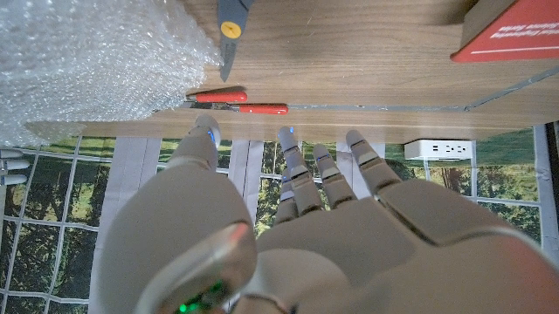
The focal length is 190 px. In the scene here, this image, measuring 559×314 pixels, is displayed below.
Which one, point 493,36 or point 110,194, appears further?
point 110,194

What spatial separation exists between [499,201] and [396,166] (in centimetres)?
27.4

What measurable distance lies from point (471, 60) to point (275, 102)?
0.779 ft

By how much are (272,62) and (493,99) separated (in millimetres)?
348

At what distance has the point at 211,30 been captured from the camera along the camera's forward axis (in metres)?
0.183

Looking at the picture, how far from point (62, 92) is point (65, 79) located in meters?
0.033

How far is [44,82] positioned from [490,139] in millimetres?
884

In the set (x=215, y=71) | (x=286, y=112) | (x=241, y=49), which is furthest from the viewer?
(x=286, y=112)

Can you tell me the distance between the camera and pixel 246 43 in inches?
7.80

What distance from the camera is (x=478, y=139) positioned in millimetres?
523

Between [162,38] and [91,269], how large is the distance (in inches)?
29.10

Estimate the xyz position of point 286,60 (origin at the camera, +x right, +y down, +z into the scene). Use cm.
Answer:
(1.3, -10.8, 22.4)

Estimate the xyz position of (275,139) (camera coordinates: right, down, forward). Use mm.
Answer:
(1, -62, 595)

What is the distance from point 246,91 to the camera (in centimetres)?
29.8

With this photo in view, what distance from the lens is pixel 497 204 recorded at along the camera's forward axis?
54.2cm

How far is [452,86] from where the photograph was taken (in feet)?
0.874

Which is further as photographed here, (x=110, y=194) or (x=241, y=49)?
(x=110, y=194)

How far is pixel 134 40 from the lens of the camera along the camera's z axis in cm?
17.8

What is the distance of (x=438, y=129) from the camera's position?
17.75 inches

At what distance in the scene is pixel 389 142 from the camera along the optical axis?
58.9 cm

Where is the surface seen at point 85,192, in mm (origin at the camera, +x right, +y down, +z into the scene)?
(-605, 90, 618)

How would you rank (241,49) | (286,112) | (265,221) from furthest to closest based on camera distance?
(265,221), (286,112), (241,49)

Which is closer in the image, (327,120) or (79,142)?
(327,120)
